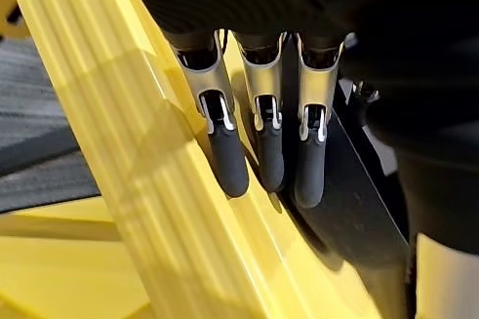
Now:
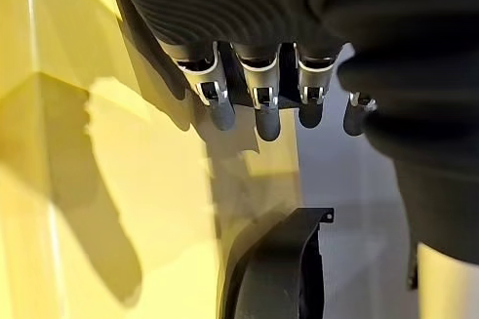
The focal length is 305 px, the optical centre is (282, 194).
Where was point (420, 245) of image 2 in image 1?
on the gripper
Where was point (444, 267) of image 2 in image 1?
on the gripper
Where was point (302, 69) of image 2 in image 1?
on the gripper
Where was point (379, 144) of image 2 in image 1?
on the gripper
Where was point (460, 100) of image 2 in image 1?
on the gripper
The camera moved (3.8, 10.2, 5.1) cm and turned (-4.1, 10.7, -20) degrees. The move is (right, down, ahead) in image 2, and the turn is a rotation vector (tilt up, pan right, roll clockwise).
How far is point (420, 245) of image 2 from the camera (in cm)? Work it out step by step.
Match in image 1: it moves with the camera, so can't triangulate
Depth: about 6.9 cm
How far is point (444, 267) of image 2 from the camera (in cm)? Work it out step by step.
Match in image 1: it moves with the camera, so can't triangulate
Depth: about 6.5 cm
